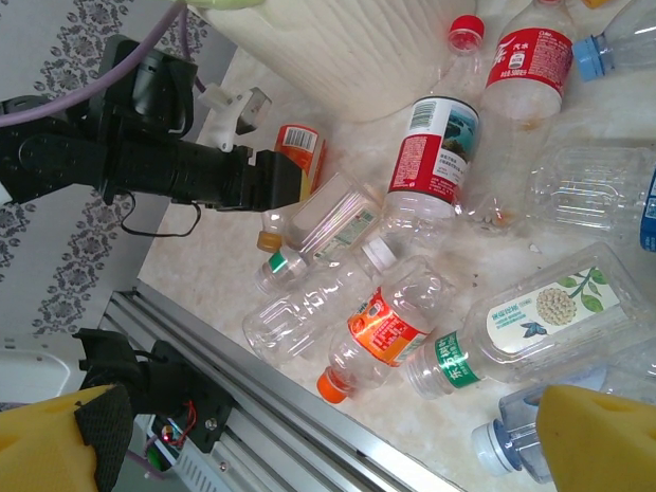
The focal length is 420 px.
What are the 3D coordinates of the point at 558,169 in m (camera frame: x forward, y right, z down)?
(0.288, 0.161, -0.053)

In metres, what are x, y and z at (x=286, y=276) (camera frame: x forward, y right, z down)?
(0.442, -0.044, 0.033)

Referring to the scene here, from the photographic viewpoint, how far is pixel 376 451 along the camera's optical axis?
364 mm

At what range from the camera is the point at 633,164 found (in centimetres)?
25.7

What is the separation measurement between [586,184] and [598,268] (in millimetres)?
59

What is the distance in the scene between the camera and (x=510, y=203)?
1.140ft

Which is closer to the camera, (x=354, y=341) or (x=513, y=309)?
(x=513, y=309)

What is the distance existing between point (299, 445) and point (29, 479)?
1.255 ft

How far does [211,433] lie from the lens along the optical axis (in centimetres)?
48.3

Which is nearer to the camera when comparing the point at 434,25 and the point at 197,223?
the point at 434,25

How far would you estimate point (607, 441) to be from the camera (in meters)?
0.071

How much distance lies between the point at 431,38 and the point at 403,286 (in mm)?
251

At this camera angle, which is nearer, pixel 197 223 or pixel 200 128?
pixel 197 223

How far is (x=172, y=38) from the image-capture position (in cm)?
75.3

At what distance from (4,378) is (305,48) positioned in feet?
1.345

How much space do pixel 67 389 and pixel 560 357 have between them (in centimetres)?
44.5

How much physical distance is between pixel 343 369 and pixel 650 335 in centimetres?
22.1

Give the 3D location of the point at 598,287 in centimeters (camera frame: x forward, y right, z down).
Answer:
(24.6, 16.2, 2.5)

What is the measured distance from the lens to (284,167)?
42.7 centimetres

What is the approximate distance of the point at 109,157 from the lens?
0.330m

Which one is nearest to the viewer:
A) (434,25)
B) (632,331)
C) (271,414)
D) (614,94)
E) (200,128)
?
(632,331)

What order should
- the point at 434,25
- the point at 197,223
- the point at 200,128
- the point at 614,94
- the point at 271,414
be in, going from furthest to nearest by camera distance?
1. the point at 200,128
2. the point at 197,223
3. the point at 271,414
4. the point at 434,25
5. the point at 614,94

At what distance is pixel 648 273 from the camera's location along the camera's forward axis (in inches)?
10.98
